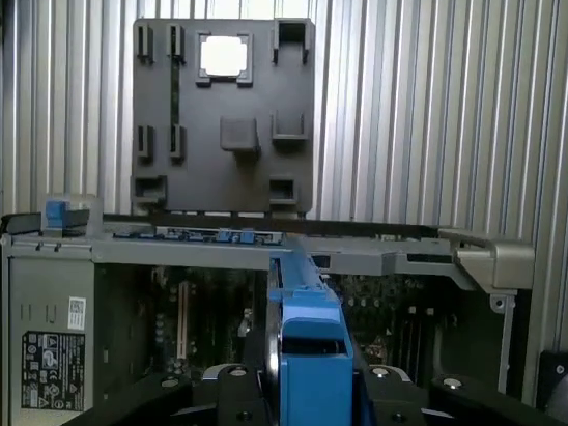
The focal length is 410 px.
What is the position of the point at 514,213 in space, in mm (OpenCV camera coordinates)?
(273, 0, 491)

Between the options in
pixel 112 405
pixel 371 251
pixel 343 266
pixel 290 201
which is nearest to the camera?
pixel 112 405

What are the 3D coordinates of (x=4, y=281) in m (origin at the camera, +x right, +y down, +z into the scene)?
(-0.218, 0.053, 0.307)

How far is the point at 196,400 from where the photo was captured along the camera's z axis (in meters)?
0.11

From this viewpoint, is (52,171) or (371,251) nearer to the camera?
(371,251)

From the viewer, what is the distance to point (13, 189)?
0.47 m

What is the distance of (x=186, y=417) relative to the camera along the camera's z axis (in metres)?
0.10

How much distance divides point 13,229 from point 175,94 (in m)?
0.23

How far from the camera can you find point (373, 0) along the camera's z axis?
1.574 ft

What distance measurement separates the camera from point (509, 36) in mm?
487

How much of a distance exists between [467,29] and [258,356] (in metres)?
0.49

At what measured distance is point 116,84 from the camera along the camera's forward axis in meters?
0.47

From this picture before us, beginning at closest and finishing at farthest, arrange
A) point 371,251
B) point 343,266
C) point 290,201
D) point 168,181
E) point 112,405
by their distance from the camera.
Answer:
point 112,405, point 343,266, point 371,251, point 290,201, point 168,181

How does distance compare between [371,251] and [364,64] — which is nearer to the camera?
[371,251]

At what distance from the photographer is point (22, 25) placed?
1.528ft

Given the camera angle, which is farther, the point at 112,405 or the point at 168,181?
the point at 168,181

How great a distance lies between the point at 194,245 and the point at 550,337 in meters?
0.46

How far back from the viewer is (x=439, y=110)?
485mm

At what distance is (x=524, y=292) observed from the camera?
319 mm

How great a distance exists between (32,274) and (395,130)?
0.40 metres

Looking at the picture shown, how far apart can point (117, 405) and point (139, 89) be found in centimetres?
43.6

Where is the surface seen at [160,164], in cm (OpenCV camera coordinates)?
(-14.3, -5.6, 46.9)

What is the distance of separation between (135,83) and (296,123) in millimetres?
190
